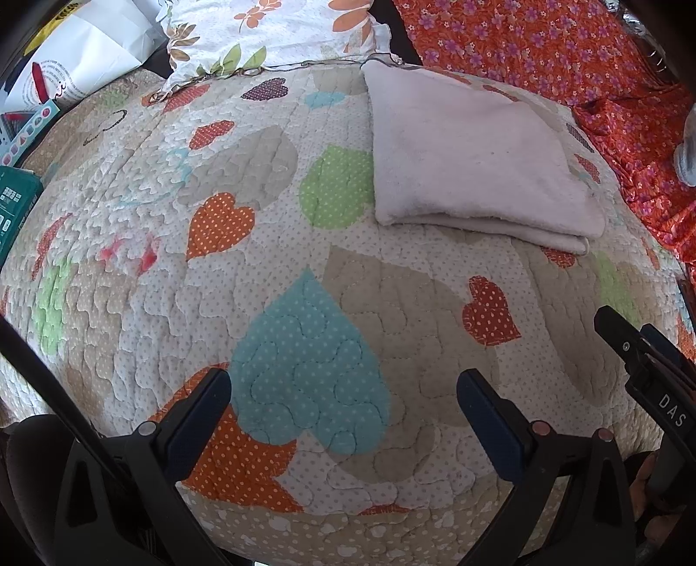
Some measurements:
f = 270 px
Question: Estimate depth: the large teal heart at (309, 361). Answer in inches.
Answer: 5.2 inches

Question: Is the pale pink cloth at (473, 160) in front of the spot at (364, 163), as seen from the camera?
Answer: yes

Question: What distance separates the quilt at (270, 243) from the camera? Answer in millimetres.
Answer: 166 millimetres

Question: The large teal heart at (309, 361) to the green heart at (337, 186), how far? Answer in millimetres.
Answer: 127 millimetres

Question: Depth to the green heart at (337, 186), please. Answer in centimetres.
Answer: 18.8 centimetres

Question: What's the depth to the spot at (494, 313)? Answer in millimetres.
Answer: 144 millimetres

